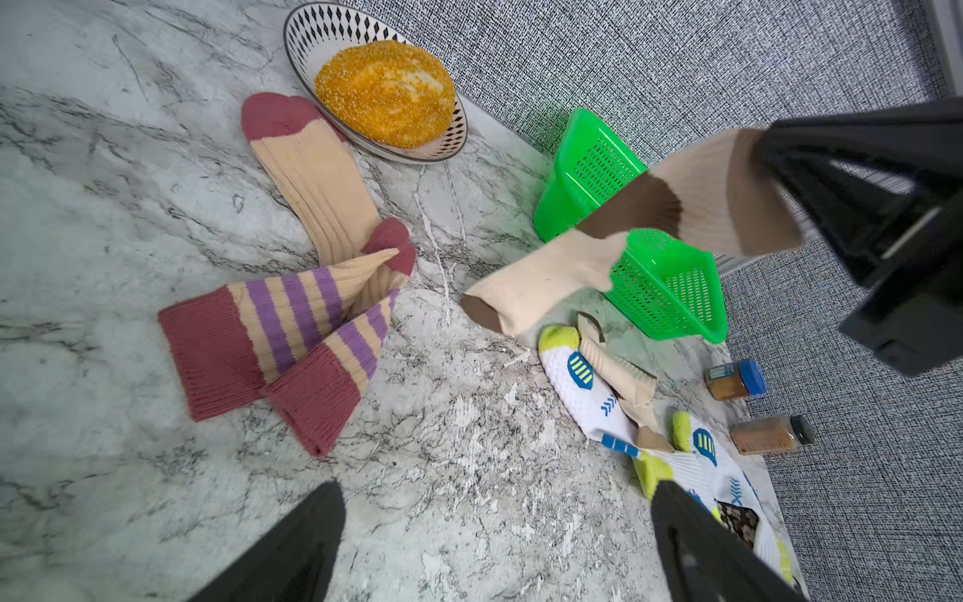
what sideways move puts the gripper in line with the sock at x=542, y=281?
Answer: Right 4.5 centimeters.
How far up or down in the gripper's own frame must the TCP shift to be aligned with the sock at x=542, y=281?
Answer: Down 2.8 centimeters.
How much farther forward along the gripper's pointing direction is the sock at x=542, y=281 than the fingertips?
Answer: About 21.2 centimeters.
